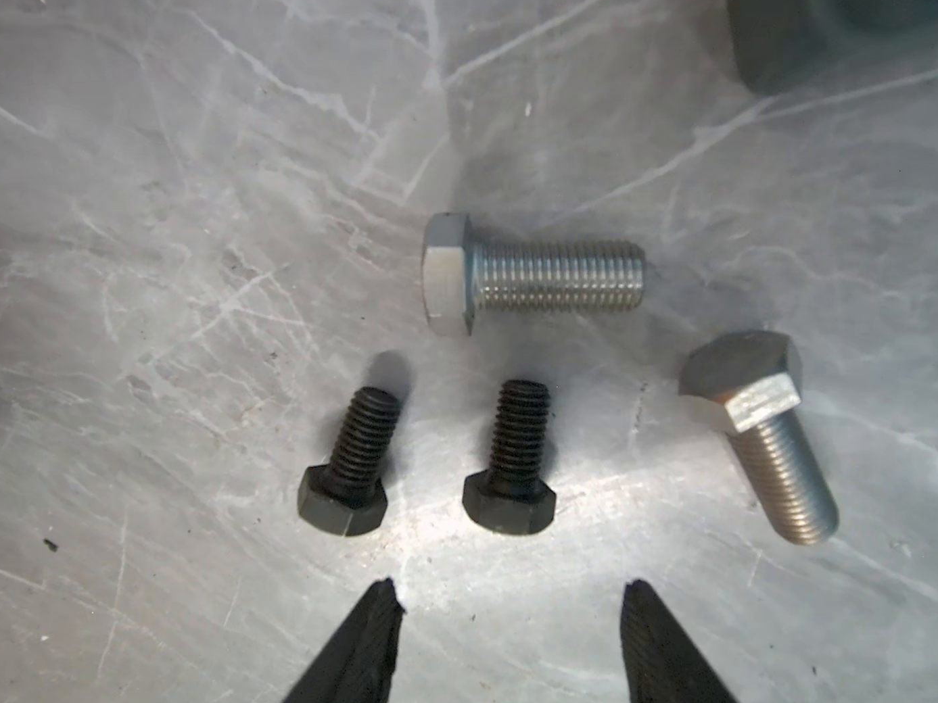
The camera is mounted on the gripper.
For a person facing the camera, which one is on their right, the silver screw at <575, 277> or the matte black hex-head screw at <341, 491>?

The matte black hex-head screw

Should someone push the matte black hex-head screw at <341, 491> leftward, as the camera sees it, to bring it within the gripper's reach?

No

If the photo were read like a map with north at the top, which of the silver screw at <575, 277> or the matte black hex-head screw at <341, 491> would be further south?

The matte black hex-head screw

